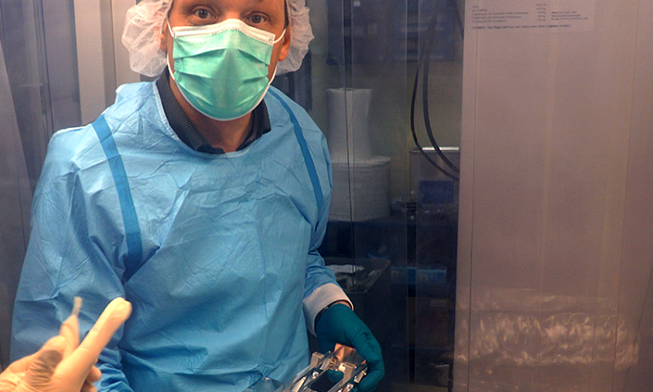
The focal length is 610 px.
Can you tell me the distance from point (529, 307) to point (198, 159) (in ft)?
3.03

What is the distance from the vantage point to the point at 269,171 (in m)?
1.11

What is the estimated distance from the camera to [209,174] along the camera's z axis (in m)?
1.03

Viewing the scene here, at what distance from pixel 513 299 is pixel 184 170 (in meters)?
0.90

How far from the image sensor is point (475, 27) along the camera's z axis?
1.38 meters

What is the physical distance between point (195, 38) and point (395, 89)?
1.84 ft

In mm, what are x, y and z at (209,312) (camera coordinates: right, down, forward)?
(-197, 196, 1022)

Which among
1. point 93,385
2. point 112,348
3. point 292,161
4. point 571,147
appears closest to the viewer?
point 93,385

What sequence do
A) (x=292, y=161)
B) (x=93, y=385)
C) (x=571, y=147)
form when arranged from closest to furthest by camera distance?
1. (x=93, y=385)
2. (x=292, y=161)
3. (x=571, y=147)

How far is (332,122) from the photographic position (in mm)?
1414

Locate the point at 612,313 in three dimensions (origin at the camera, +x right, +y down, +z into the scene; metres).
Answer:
(0.68, 0.28, 1.51)

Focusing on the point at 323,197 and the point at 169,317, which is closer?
the point at 169,317

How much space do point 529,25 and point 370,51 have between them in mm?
354

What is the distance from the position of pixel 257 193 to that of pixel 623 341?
3.34ft

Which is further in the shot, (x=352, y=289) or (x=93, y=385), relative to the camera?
(x=352, y=289)

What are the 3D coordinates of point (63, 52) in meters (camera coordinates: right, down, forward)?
(-0.53, -0.29, 1.20)

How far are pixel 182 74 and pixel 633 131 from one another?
3.35 ft

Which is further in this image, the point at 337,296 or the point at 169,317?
the point at 337,296

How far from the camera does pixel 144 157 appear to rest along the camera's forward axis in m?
0.99

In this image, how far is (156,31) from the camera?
1076 millimetres

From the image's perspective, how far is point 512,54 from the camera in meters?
1.38

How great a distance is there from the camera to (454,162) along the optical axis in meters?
1.46

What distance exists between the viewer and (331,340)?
1.25 meters
